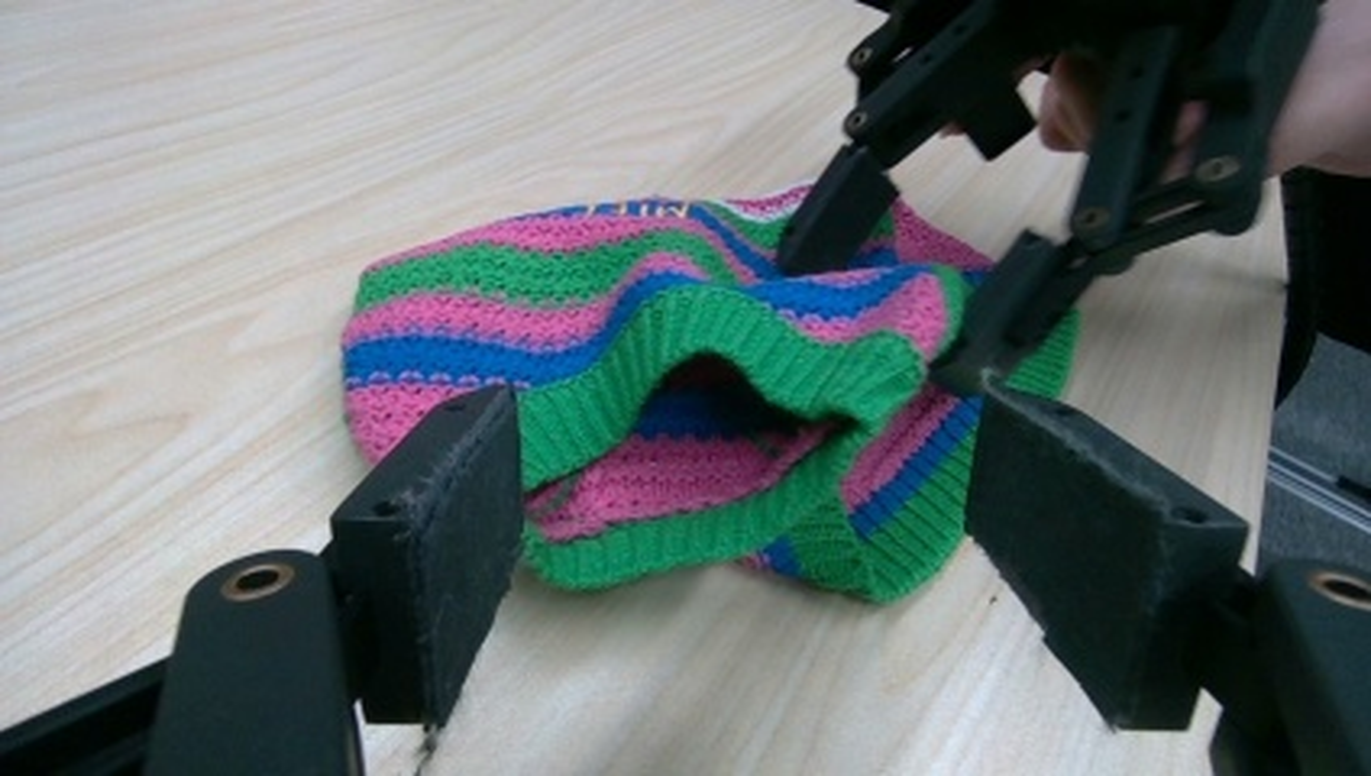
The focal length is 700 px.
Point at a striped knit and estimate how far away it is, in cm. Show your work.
Location: (745, 434)
Edges: (349, 373), (959, 399)
Size in pixels = √((959 − 349)² + (399 − 373)²) = 611 px
Actual size ≈ 15.9 cm
Depth = focal length × actual size / size in pixels = 700 × 15.9 / 611 = 18.2 cm
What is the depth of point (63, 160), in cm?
22.9
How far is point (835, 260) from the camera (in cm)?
20.9
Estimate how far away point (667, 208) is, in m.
0.206
